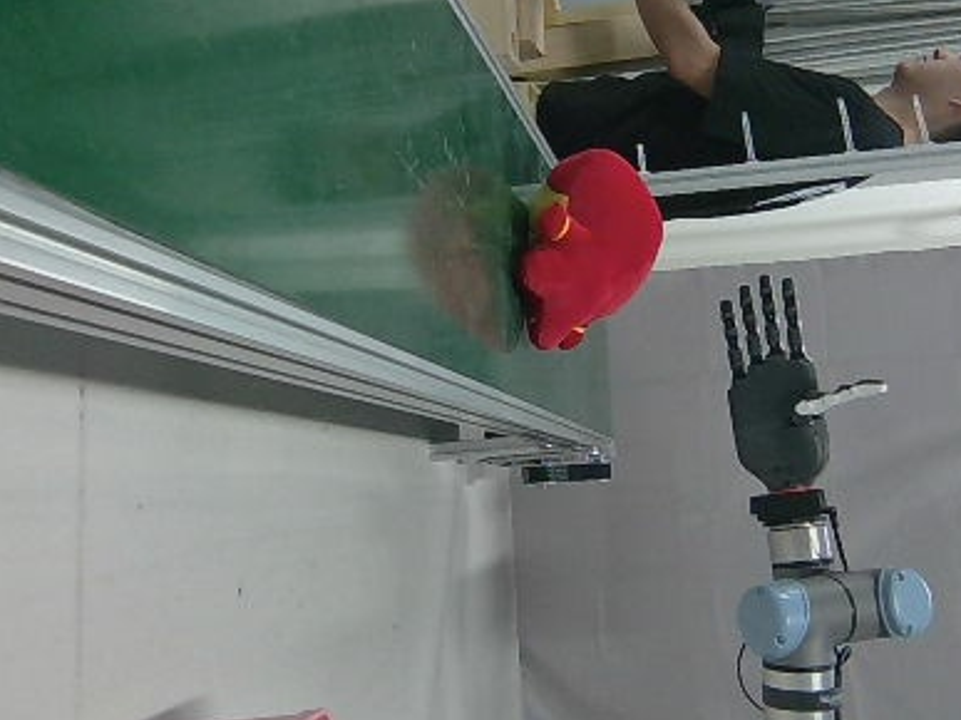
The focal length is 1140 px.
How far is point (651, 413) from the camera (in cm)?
175.8
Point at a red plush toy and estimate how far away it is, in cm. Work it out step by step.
Position in the image: (557, 276)
Edges: (531, 337), (632, 168)
Size in pixels = √((632 − 531)² + (337 − 168)²) = 197 px
True size ≈ 16.7 cm
Depth = focal length × true size ÷ size in pixels = 1140 × 16.7 ÷ 197 = 96.6 cm
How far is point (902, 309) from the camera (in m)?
1.705
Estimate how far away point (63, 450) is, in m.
0.633
